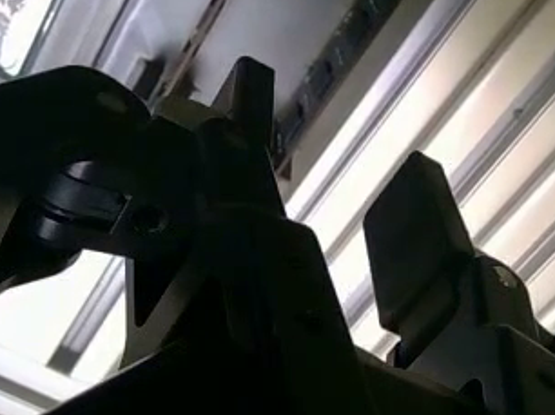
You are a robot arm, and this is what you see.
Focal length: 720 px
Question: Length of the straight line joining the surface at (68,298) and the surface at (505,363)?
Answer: 8.1 inches.

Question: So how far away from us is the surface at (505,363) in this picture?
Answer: 3.6 inches.

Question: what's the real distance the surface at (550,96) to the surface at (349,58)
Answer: 2.8 inches.

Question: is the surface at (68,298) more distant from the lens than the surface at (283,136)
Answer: Yes.

